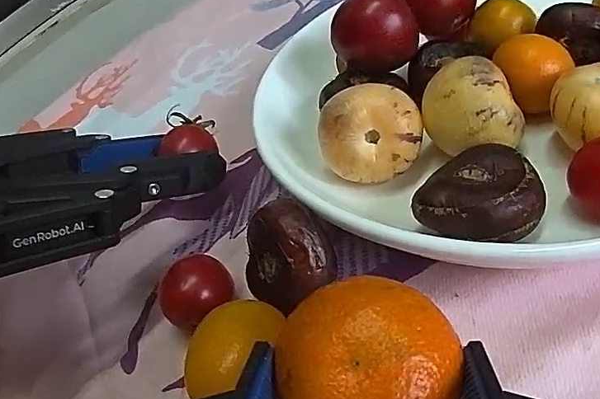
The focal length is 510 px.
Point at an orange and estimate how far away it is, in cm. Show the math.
Location: (369, 359)
Edges: (276, 370), (461, 370)
Span in the image = 461 - 276 = 185 px
Physical span ~ 4.3 cm
Distance = focal length * physical span / span in the image = 510 * 4.3 / 185 = 11.9 cm
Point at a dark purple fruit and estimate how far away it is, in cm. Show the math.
Location: (488, 195)
Edges: (418, 188), (545, 195)
Span in the image = sqrt((545 - 418)**2 + (195 - 188)**2) = 127 px
Physical span ~ 4.2 cm
Distance = focal length * physical span / span in the image = 510 * 4.2 / 127 = 16.9 cm
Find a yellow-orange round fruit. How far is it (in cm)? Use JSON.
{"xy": [530, 61], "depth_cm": 19.5}
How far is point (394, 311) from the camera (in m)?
0.116
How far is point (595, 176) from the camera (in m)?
0.156
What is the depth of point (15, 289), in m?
0.244
